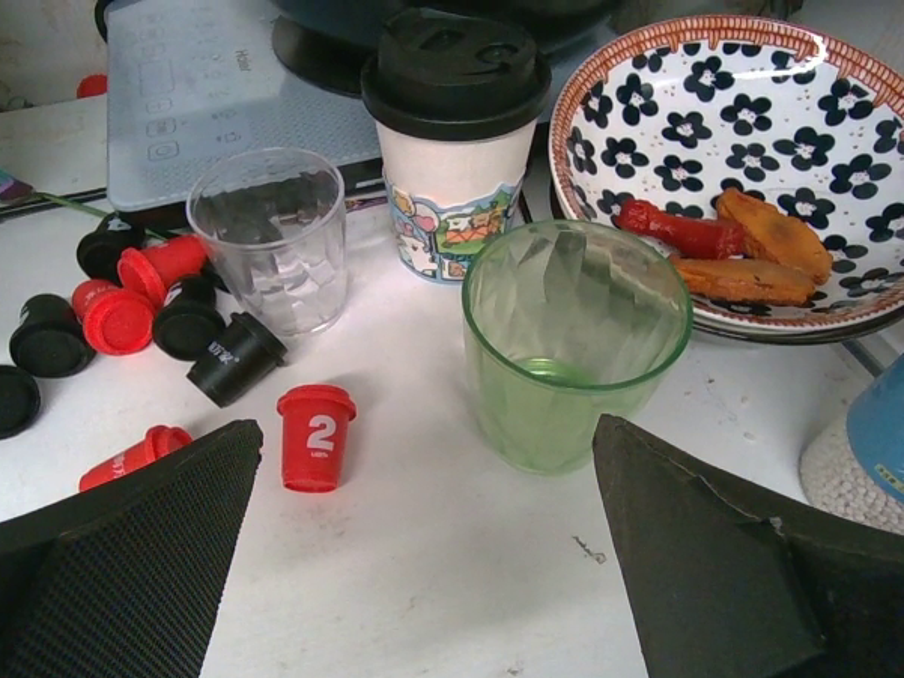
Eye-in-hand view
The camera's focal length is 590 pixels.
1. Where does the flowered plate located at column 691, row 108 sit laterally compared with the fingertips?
About 164 mm to the right.
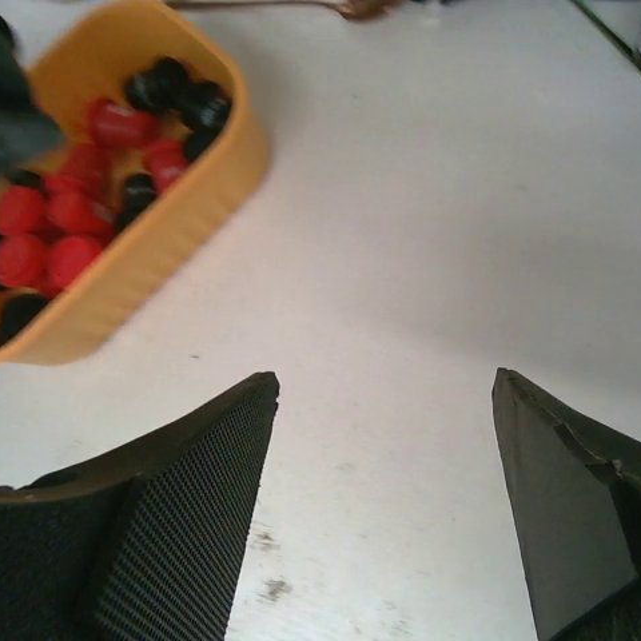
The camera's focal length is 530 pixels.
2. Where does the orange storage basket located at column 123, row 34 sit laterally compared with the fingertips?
About 176 mm to the left.
